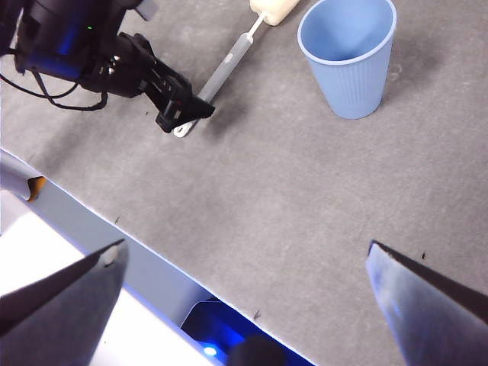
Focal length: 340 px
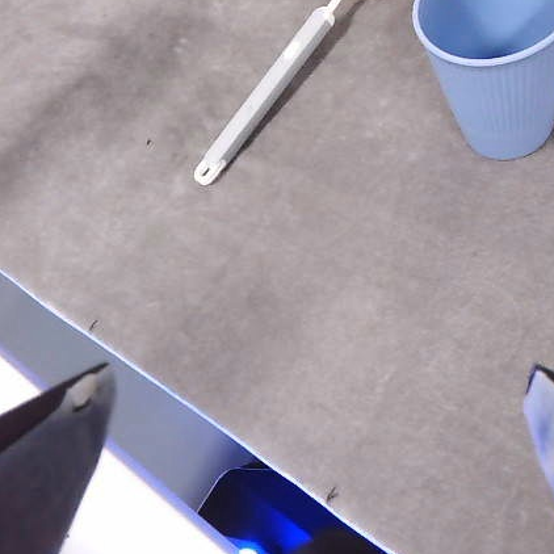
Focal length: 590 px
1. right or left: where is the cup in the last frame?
right
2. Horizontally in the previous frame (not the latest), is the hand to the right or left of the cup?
left
